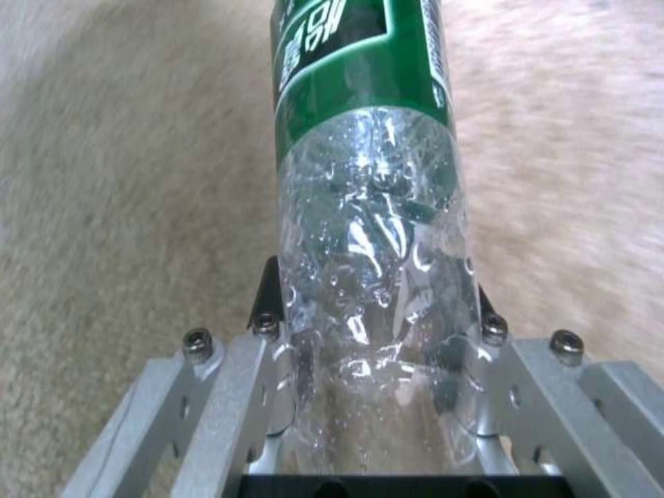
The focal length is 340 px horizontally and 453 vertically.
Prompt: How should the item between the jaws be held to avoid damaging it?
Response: Gently, without squeezing too hard

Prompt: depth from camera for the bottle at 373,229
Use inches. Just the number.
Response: 3.4

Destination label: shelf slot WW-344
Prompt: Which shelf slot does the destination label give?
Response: The destination label gives shelf slot WW-344.

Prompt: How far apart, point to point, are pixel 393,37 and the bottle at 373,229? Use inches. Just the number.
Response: 1.6

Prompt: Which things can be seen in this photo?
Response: A clear plastic bottle with a green label, a metal gripper with dark screws, and a beige carpet-like surface are in view.

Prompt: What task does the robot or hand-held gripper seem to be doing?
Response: Gripping a plastic bottle

